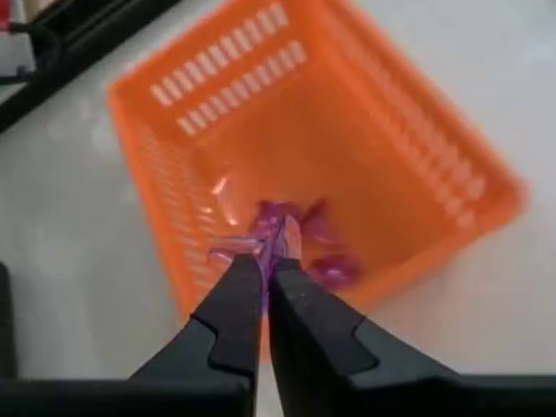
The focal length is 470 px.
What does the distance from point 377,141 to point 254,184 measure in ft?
0.208

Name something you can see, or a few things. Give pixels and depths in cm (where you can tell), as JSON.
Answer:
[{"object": "small purple trinket", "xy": [265, 222]}, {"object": "orange basket", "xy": [375, 119], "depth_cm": 22.4}]

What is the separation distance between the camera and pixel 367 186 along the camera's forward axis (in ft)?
0.721

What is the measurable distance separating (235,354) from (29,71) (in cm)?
33.2

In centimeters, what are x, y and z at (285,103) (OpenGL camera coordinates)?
(0.4, 5.7, -25.6)

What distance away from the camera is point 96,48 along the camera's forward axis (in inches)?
12.85

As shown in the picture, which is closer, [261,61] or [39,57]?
[261,61]

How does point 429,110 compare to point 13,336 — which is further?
point 13,336

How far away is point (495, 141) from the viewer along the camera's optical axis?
0.213 metres

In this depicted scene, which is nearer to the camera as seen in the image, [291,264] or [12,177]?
[291,264]

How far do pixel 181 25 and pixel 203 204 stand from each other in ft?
0.498

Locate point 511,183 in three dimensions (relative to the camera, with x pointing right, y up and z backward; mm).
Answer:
(67, 7, -143)

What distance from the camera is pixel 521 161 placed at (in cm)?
20.5

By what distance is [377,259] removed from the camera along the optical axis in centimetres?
20.4

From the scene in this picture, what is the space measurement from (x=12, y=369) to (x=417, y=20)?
11.02 inches

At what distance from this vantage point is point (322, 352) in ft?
0.224

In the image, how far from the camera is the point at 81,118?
12.42 inches

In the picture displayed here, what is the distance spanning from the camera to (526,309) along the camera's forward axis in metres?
0.183
